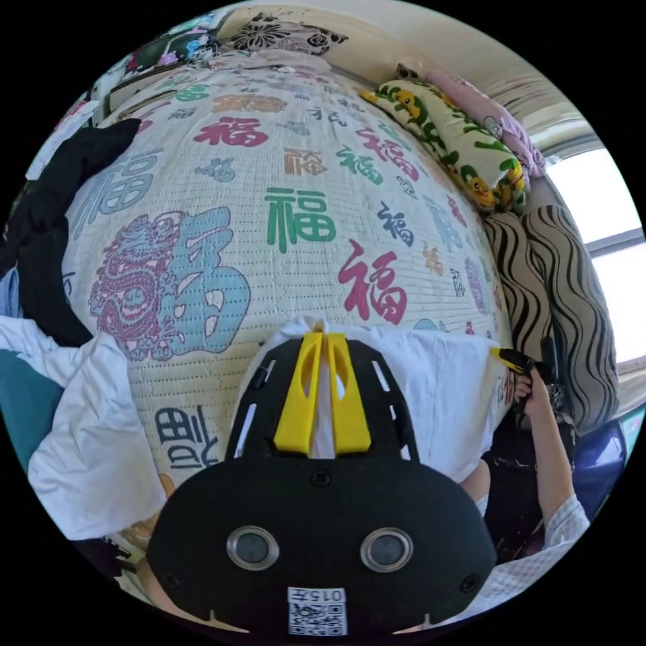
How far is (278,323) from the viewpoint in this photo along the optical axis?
0.169 m

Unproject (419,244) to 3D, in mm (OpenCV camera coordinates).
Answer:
(160, -144, 276)

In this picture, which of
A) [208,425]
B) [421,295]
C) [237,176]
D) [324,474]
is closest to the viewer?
[324,474]

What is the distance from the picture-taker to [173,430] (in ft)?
0.387

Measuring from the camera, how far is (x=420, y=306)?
9.91 inches

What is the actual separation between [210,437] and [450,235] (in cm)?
54.8

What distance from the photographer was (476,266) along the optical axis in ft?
1.324

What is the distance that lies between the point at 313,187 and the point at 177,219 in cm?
17.0

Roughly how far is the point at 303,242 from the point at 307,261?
23 mm

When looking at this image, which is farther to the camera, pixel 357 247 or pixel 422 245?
pixel 422 245

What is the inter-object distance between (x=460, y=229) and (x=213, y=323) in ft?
1.975

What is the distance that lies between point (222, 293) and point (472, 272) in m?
0.523

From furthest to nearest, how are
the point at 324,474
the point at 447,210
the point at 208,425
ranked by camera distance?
the point at 447,210, the point at 208,425, the point at 324,474

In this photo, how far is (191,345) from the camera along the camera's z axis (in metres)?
0.136

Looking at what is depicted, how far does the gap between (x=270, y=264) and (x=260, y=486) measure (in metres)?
0.173

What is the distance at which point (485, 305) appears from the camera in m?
0.394

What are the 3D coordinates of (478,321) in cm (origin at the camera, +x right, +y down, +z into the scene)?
(35.4, -2.0, 35.0)

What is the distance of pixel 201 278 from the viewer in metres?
0.144

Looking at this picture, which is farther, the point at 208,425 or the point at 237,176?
the point at 237,176

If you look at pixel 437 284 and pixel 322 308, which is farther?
pixel 437 284

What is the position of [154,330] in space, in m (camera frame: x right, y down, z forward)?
(-0.146, 0.000, 0.123)

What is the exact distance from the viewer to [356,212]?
22.6 cm

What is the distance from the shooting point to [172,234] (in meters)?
0.135
